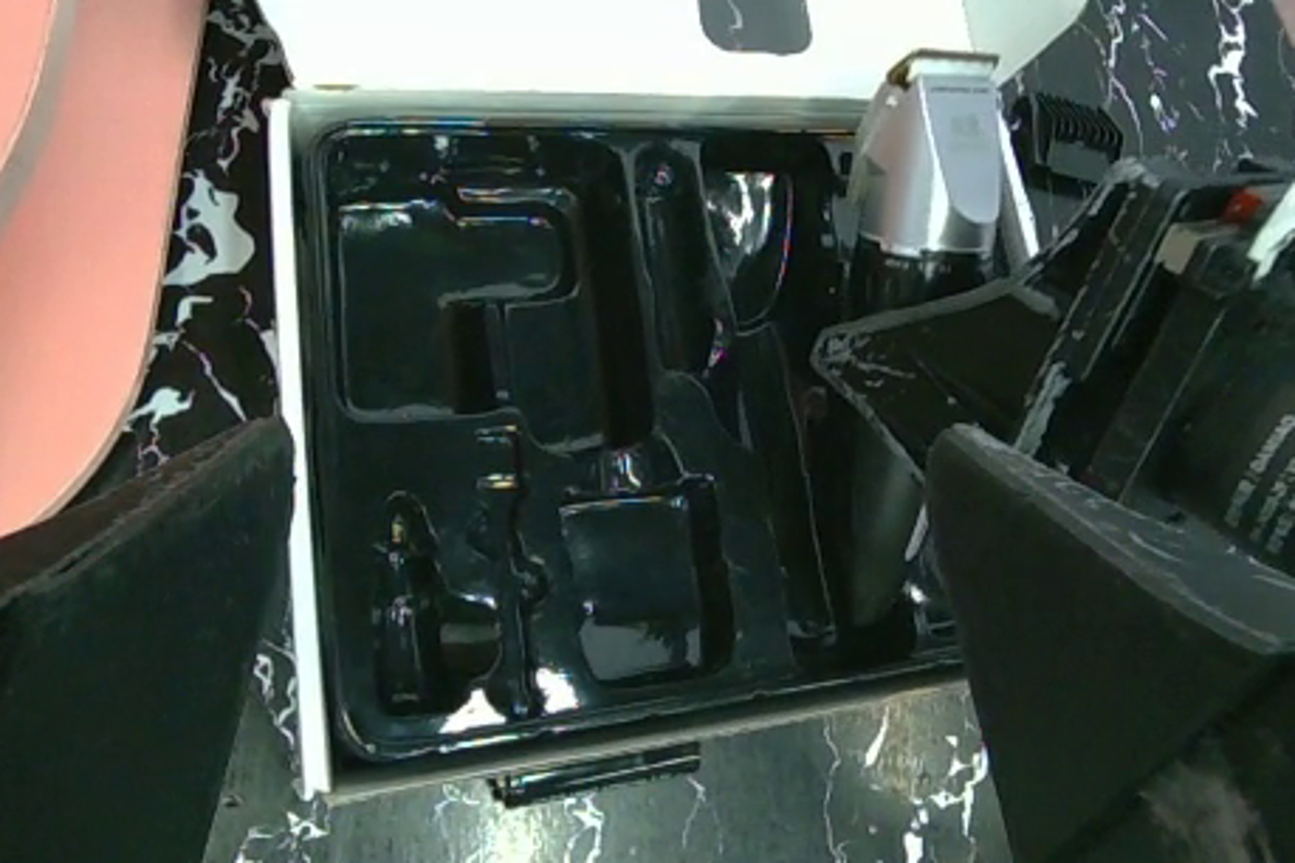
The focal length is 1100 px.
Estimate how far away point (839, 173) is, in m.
0.409
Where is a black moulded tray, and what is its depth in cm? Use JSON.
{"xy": [576, 435], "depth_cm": 37.9}
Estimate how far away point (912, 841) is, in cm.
39.3
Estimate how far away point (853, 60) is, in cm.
41.2
